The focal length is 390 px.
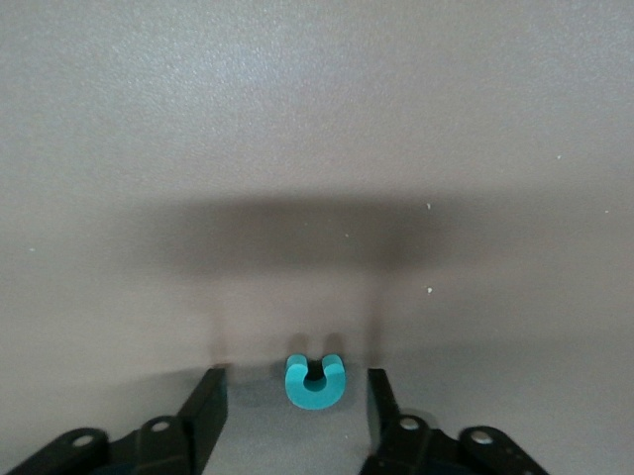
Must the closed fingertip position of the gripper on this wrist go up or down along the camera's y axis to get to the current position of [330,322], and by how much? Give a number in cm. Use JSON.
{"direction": "up", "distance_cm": 3.0}

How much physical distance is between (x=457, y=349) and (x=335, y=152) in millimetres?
98

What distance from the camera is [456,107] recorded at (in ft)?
0.458

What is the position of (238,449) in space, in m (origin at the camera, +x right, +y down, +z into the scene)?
(-0.036, 0.092, 0.168)

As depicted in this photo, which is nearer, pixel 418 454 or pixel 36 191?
pixel 418 454

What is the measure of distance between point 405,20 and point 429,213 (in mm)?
69

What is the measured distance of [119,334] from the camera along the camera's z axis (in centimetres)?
15.0

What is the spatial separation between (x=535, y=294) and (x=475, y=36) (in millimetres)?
105

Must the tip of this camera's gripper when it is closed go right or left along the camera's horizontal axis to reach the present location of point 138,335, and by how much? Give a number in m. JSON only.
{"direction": "left", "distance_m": 0.062}

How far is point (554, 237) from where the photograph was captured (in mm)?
156

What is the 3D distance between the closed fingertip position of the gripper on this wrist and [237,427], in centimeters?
3.1

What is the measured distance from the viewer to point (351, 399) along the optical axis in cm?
16.6

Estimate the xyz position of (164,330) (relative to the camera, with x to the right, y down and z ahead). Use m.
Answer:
(-0.061, 0.035, 0.151)

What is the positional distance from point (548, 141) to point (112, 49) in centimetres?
15.9

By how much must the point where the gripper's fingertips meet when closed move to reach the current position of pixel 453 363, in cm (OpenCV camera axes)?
(6.8, -0.9, 0.2)

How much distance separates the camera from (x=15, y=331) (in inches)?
5.75

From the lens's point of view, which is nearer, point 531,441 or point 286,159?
point 286,159

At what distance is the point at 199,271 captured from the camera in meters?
0.147

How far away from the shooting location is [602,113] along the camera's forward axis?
14.5 centimetres

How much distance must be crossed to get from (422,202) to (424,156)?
0.67 inches

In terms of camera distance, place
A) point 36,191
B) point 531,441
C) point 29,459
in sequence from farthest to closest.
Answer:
1. point 531,441
2. point 36,191
3. point 29,459

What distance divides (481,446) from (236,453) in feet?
0.366

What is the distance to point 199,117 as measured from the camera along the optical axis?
13.3 centimetres

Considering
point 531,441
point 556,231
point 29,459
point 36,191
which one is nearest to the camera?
point 29,459

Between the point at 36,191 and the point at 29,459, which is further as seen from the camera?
the point at 36,191

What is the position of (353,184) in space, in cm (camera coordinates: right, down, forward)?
(1.2, -2.1, 14.3)

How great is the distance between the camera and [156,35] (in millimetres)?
126
